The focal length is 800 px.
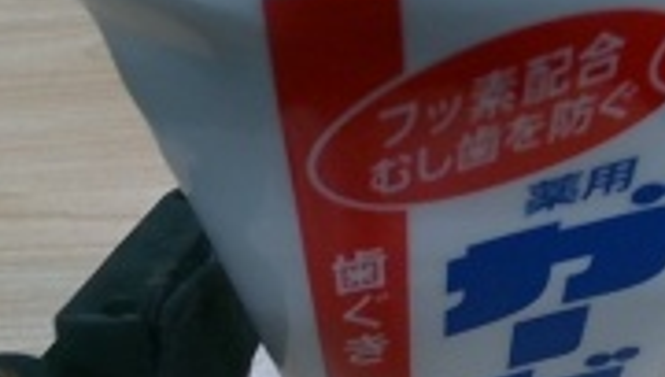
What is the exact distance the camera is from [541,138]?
0.049 metres

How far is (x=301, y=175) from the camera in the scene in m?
0.051

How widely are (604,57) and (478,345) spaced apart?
0.093 ft

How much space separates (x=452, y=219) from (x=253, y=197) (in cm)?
1.3

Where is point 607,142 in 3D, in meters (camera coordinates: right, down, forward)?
(0.018, -0.003, 0.050)

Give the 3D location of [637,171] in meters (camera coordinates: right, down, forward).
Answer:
(0.021, -0.001, 0.052)

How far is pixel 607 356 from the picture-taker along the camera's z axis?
6.9 centimetres

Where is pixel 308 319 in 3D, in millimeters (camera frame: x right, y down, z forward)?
(-2, 10, 63)

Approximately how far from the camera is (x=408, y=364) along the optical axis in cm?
6.6

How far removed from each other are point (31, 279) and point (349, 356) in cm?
16.3

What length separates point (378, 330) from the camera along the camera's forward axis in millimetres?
62

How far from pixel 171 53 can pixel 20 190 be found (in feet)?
0.638

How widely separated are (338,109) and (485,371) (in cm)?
3.1

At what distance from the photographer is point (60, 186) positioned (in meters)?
0.225

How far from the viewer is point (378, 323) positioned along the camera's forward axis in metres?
0.062

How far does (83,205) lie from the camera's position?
0.221 metres

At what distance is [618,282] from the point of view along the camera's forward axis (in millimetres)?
61
